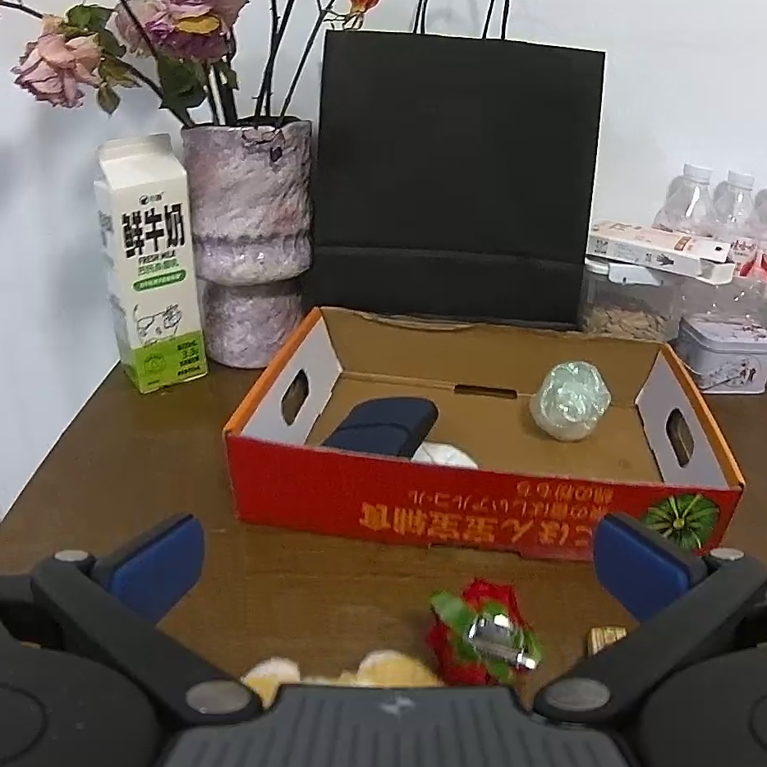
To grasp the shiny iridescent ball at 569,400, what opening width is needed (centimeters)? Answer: 5.8 cm, roughly.
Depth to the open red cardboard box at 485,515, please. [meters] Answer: About 0.366 m.
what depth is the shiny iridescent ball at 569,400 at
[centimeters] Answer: 48.2 cm.
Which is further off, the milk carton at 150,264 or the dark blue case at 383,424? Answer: That would be the milk carton.
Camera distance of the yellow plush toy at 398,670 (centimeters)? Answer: It's about 23.8 cm away.
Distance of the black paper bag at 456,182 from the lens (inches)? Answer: The black paper bag at 456,182 sits about 21.0 in away.
